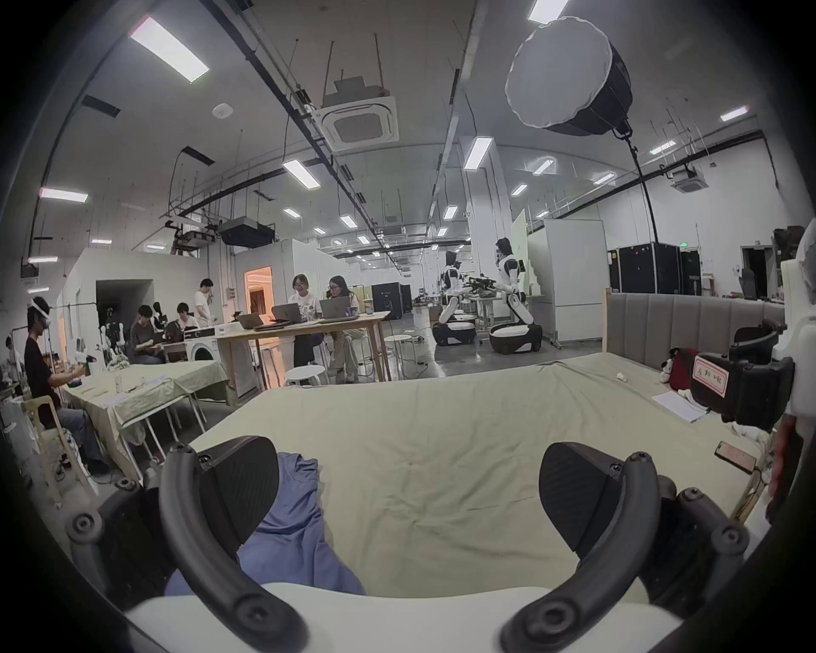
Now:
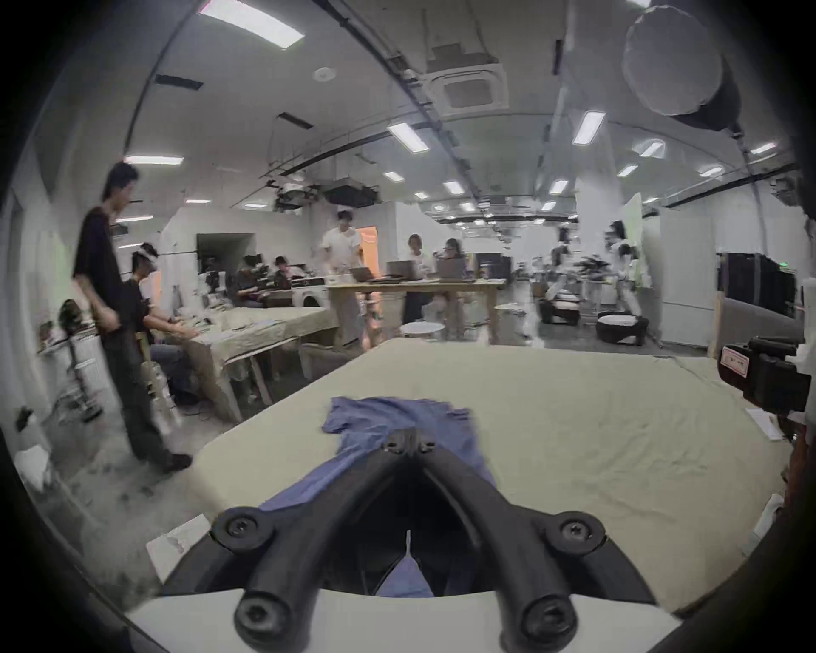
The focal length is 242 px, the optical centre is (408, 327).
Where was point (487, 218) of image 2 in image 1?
[386, 249]
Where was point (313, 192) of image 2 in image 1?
[209, 233]
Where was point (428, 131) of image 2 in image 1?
[321, 167]
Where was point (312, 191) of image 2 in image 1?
[209, 231]
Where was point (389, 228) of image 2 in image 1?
[286, 267]
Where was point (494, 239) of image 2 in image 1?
[392, 269]
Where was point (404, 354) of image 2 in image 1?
[276, 405]
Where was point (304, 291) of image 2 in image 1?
[195, 342]
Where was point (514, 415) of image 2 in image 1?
[364, 460]
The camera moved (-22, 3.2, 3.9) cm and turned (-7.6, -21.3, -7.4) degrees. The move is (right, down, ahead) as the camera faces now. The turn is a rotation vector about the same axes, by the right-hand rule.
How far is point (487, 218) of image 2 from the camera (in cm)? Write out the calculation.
Match in image 1: (386, 249)
Lens distortion: too large to triangulate
Depth by eye ≈ 789.2 cm
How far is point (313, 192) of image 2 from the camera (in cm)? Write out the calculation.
Match in image 1: (209, 233)
Lens distortion: too large to triangulate
Depth by eye ≈ 628.6 cm
